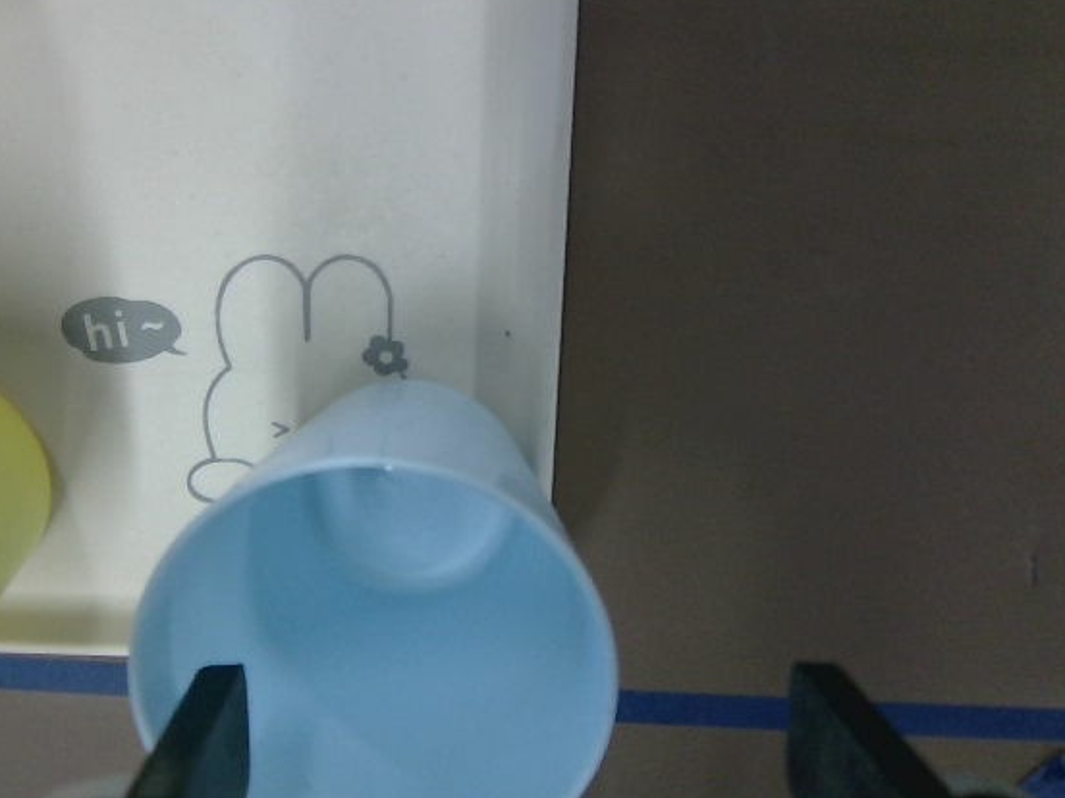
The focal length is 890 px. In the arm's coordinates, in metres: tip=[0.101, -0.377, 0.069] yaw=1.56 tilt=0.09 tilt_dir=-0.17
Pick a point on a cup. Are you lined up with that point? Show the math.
Cup: at (390, 579)
Going straight down, the gripper lands at: (516, 568)
Offset right in the image ≈ -0.031 m
Offset up in the image ≈ -0.008 m
Image right, in the arm's axes = (cos(yaw), sin(yaw)) = (cos(1.56), sin(1.56)) = (0.011, 1.000)
Image up, in the arm's axes = (-sin(yaw), cos(yaw)) = (-1.000, 0.011)
Move = offset right · image right + offset up · image up = -0.031 · (0.011, 1.000) + (-0.008) · (-1.000, 0.011) = (0.008, -0.031) m
Goal = tip + move = (0.101, -0.377) + (0.008, -0.031) = (0.109, -0.408) m
Length of the move = √(0.008² + (-0.031)²) = 0.032 m
Lined up (within 0.02 m)? 0.032 ≥ 0.02, so no
